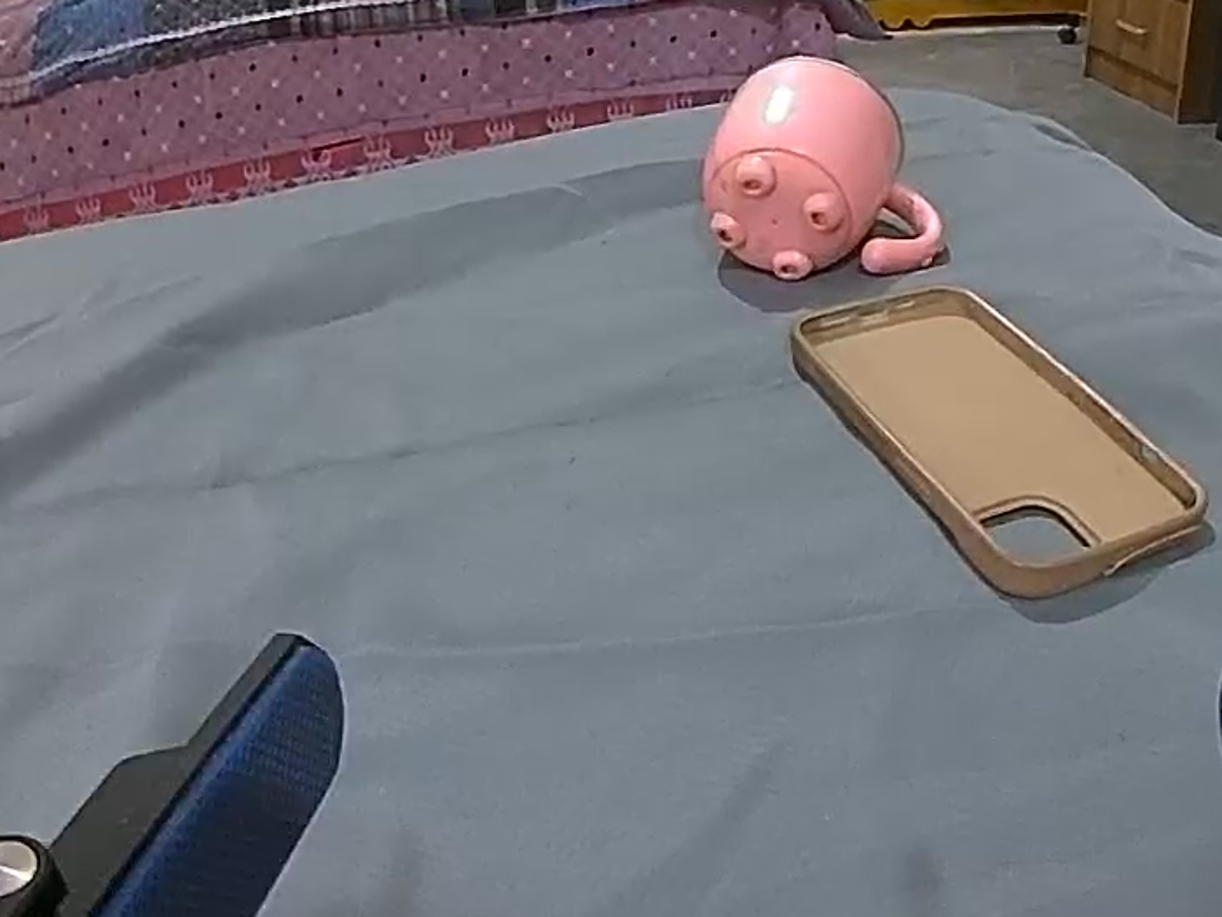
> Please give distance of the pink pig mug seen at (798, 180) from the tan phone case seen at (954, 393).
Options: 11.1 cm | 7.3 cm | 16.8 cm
11.1 cm
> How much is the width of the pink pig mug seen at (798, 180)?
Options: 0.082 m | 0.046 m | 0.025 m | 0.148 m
0.082 m
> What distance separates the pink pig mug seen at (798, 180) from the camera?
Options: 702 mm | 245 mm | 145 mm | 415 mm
415 mm
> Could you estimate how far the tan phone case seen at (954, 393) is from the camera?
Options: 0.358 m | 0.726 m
0.358 m
